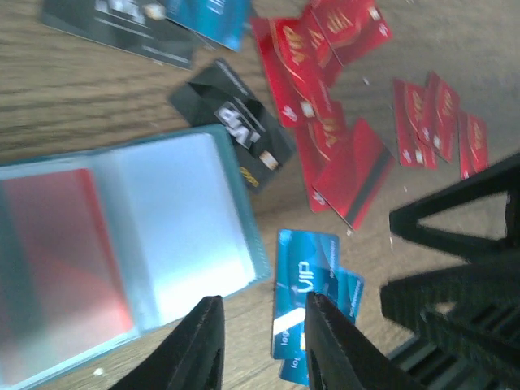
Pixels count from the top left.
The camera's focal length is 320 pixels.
<question>If the photo were rotated 90 degrees clockwise, which would be further right: the bright blue credit card at (x=219, y=20) or the red card at (x=414, y=153)?
(1) the bright blue credit card (2) the red card</question>
<answer>1</answer>
<question>Splitting the picture with one vertical line so the red card at (x=414, y=153) and the black card at (x=215, y=97) land on different sides, which side gets the black card at (x=215, y=97): right or left?
(1) right (2) left</question>
<answer>2</answer>
<question>Sweeping a sheet leftward across the whole view, which ends up covered first: the black card at (x=215, y=97) or the red card at (x=414, y=153)?
(1) the red card (2) the black card</question>
<answer>1</answer>
